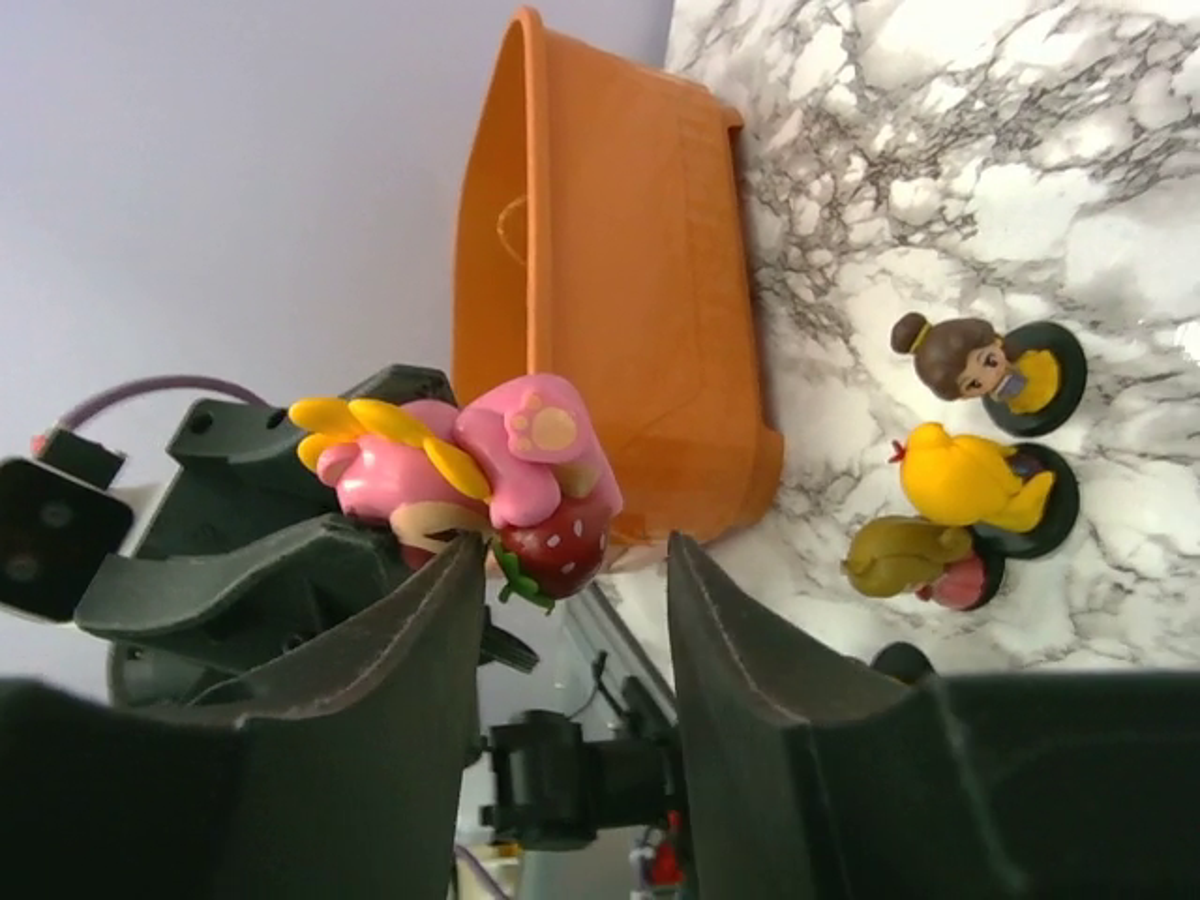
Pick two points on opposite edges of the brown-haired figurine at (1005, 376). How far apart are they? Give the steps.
Real span ≈ 6.3 cm
Opposite edges: (915, 370), (1085, 382)
Apparent span = √((1085 − 915)² + (382 − 370)²) = 170 px
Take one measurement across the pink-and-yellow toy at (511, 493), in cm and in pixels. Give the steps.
Real span ≈ 5.5 cm
Opposite edges: (343, 511), (615, 482)
Apparent span = √((615 − 343)² + (511 − 482)²) = 274 px
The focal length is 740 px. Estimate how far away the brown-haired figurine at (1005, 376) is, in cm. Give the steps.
Depth = focal length × real span ÷ apparent span = 740 × 6.3 ÷ 170 = 27.4 cm
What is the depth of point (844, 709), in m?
0.064
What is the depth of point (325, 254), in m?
0.660
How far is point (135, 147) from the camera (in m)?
0.593
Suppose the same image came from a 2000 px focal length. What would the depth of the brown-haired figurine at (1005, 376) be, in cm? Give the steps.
Depth = focal length × real span ÷ apparent span = 2000 × 6.3 ÷ 170 = 74.1 cm
